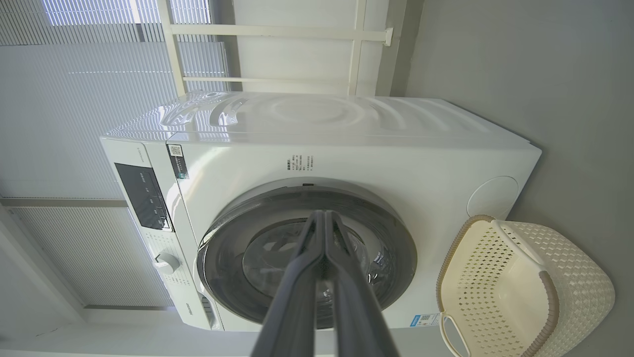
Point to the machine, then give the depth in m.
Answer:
(322,163), 0.418 m

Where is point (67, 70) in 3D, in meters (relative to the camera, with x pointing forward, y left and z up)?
(1.086, 1.220, 0.526)

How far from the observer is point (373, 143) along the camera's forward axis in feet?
1.353

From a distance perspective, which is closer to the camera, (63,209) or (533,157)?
(533,157)

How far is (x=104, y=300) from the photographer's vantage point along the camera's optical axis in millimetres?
1849

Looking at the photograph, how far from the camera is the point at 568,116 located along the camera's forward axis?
0.392 m

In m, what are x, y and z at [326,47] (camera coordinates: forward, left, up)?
(1.074, -0.028, 0.589)

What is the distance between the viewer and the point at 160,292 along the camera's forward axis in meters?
1.812

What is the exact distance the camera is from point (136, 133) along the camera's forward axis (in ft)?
1.339

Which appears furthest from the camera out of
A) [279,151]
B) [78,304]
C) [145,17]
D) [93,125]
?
[78,304]

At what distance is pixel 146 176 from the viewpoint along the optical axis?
1.376 ft

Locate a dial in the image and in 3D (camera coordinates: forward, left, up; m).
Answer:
[165,263], at (0.518, 0.337, -0.182)

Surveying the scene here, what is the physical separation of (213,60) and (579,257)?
133.4cm

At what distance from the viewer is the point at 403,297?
0.626m

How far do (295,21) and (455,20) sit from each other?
62.8cm

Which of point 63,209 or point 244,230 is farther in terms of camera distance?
point 63,209

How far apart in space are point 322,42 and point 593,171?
1010mm

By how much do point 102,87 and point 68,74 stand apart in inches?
6.74

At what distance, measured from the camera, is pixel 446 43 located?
763mm
